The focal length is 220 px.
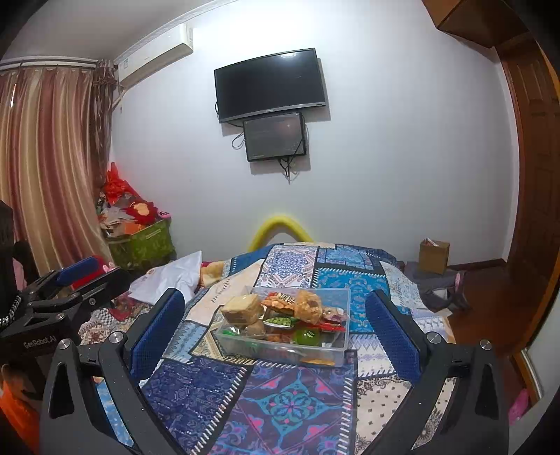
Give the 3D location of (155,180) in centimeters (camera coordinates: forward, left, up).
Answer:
(167.9, 104.9, 46.2)

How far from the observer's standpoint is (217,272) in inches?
36.12

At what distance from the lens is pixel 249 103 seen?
1233mm

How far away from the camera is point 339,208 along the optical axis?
55.99 inches

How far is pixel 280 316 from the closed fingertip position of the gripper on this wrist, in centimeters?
30.9

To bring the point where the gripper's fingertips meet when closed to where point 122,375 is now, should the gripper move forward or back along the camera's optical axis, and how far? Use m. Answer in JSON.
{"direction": "back", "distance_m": 0.082}

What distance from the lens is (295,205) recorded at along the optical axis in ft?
4.875

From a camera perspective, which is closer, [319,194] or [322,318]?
[322,318]

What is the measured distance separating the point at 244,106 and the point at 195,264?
102.7 centimetres

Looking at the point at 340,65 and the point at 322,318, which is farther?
the point at 340,65

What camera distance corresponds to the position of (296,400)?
0.279 m

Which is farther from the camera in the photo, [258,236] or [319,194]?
[258,236]

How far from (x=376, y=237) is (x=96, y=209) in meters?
2.390

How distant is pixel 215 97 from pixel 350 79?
96.9 cm

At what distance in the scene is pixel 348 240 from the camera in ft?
4.864

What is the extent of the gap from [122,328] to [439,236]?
2025 mm

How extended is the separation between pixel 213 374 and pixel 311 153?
1.322m

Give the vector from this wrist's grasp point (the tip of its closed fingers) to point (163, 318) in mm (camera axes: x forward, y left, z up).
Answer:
(-42, 53, -4)

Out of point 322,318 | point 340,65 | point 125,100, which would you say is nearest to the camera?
point 322,318

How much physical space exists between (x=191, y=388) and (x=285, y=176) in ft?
4.360

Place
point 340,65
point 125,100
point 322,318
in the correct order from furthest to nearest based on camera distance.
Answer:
point 125,100 → point 340,65 → point 322,318

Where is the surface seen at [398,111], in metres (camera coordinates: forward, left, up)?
(1.092, -0.822, 0.799)

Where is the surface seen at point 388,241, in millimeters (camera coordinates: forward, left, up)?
(1412, -832, -68)

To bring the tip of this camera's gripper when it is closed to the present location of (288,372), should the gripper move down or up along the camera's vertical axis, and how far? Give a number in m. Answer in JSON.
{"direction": "down", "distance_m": 0.225}

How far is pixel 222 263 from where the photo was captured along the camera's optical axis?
938 mm

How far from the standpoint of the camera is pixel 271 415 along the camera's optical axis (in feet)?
0.835

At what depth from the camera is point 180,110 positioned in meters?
1.425
